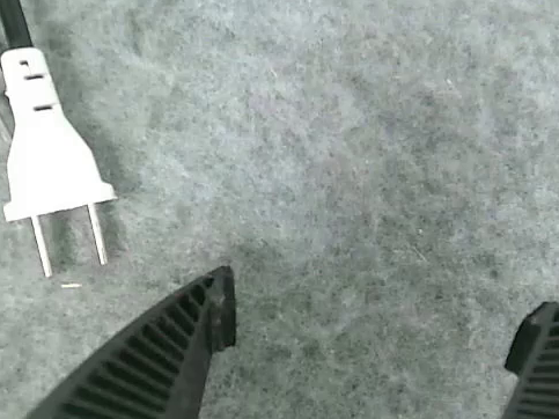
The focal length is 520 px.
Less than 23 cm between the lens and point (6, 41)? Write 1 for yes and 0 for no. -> 1
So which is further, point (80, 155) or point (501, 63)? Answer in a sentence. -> Of point (80, 155) and point (501, 63), the one with the larger depth is point (501, 63).
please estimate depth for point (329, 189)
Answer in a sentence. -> The distance from the camera to point (329, 189) is 15.0 cm.
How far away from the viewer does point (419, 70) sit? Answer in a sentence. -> The range from the camera to point (419, 70) is 16.3 cm.
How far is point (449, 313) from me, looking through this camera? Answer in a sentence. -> Point (449, 313) is at a depth of 15.4 cm.
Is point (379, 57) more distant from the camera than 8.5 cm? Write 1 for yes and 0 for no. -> 1
